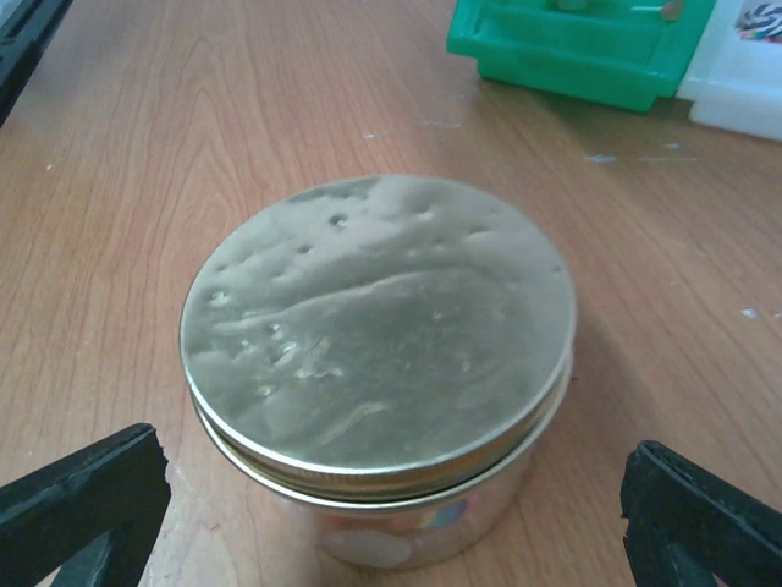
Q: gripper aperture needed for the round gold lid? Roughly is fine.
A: ~8 centimeters
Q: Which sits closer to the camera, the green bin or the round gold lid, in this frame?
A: the round gold lid
